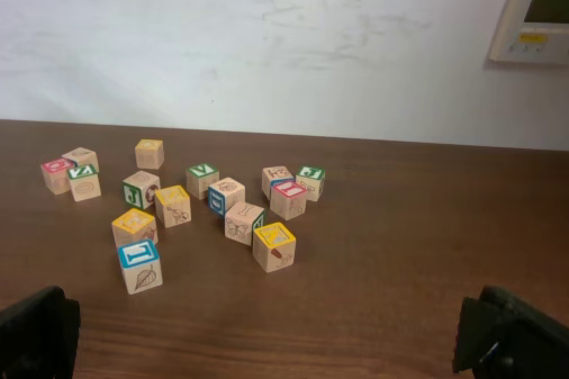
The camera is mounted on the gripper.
### How far is the green-faced cube located at x=201, y=174 from the end of the gripper fingers in metres?
0.35 m

